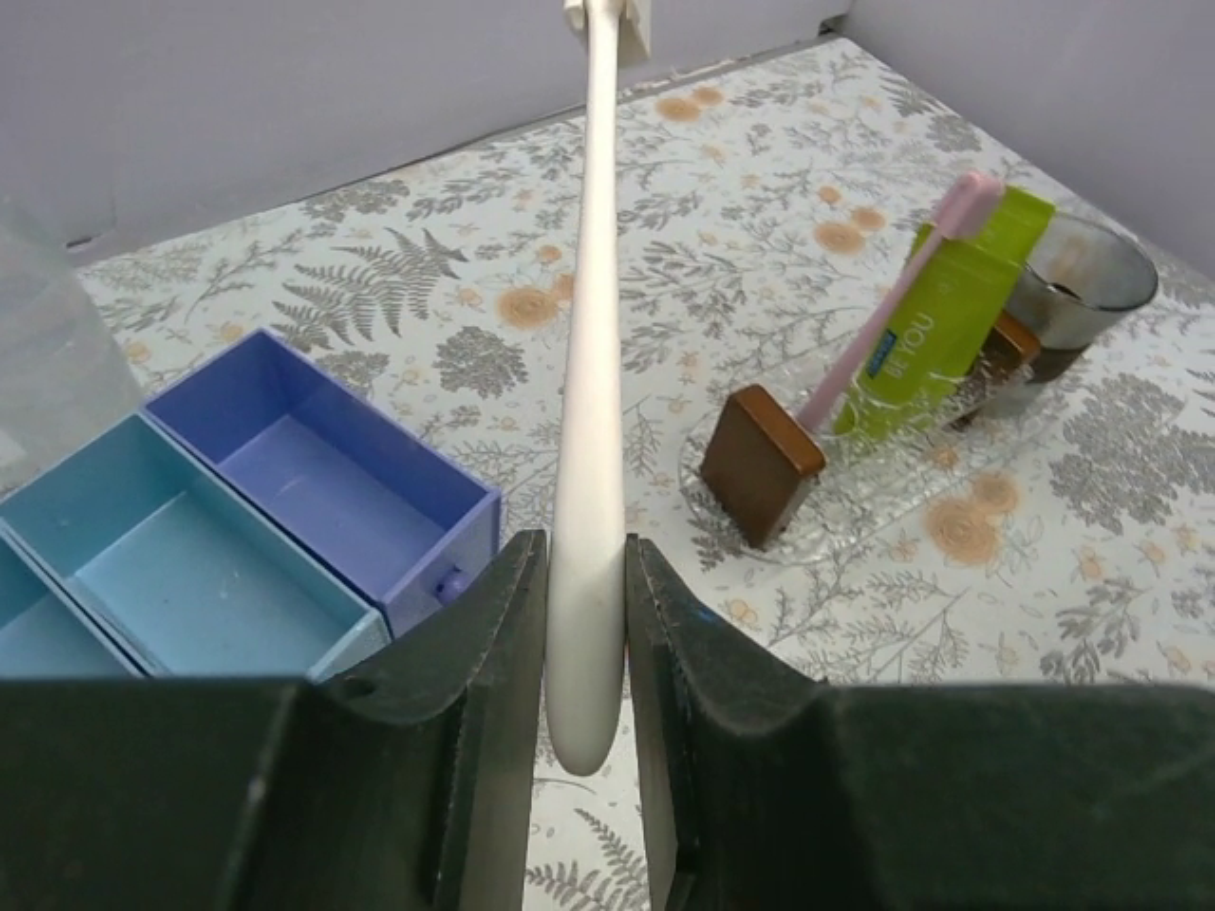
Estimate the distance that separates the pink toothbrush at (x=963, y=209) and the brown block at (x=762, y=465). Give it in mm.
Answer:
Roughly 147 mm.
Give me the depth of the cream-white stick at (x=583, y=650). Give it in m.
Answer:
Roughly 0.128 m.
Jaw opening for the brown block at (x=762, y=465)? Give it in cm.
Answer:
Roughly 6.2 cm.
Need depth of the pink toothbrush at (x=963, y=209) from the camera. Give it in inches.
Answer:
Roughly 12.5 in.
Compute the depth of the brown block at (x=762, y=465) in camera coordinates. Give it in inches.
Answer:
Roughly 15.0 in.
